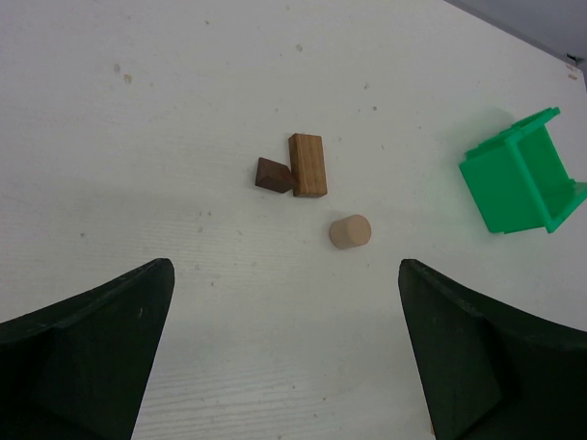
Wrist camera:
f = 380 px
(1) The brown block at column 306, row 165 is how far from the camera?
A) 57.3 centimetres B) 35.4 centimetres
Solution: B
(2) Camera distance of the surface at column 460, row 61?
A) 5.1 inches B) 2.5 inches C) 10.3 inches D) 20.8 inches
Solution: D
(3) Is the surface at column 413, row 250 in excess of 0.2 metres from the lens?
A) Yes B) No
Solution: A
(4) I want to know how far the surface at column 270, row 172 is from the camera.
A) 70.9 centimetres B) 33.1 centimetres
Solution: B
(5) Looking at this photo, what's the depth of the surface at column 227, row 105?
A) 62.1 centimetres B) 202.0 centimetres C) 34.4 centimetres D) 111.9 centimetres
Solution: C
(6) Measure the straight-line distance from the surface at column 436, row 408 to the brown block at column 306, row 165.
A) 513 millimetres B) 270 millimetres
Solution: B
